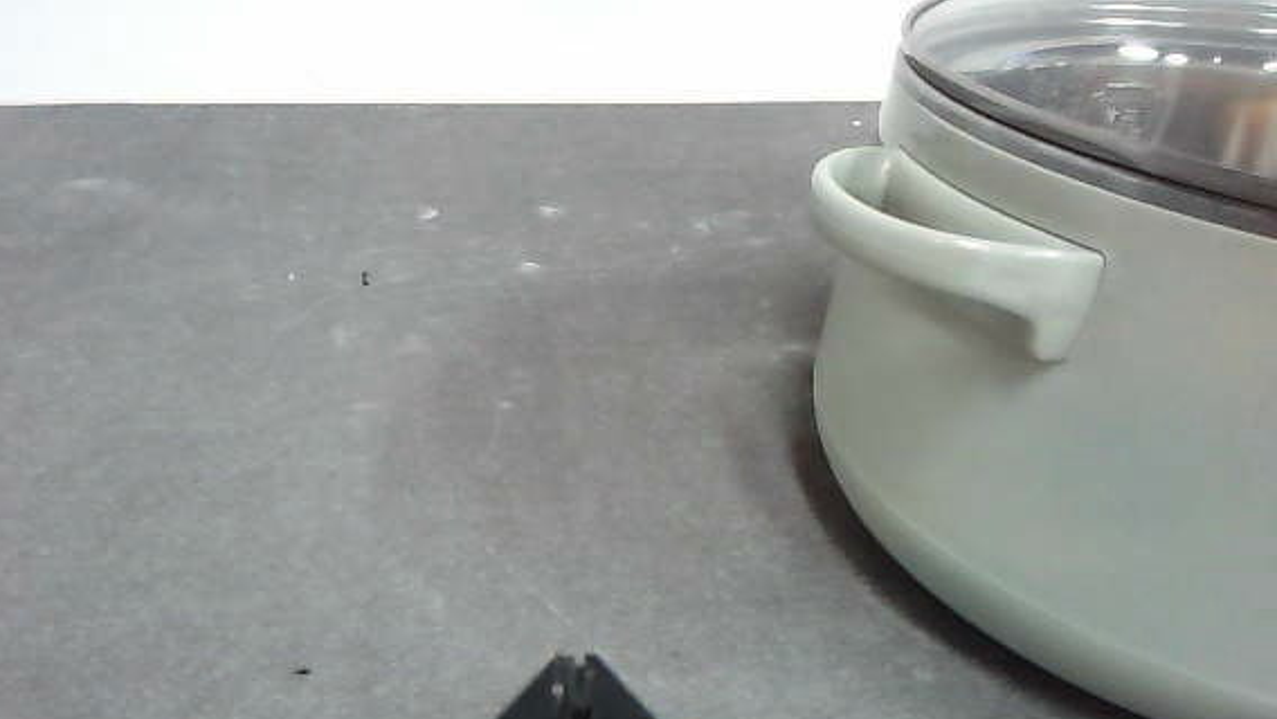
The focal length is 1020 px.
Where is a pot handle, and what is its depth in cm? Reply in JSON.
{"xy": [1003, 264], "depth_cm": 20.3}
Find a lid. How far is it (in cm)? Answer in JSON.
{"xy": [1134, 61], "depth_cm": 33.4}
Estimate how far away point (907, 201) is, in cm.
24.5
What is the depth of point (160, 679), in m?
0.267
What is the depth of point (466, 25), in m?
0.680
